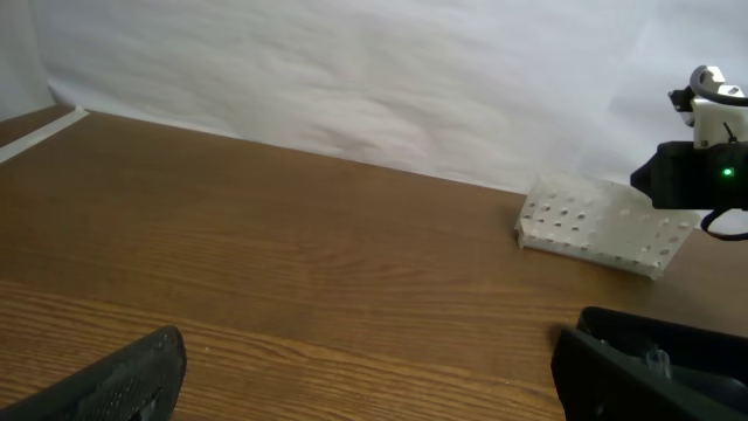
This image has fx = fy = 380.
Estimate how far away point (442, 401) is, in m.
0.282
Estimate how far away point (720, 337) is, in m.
0.332
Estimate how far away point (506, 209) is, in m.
0.582
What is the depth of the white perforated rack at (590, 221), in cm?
47.5
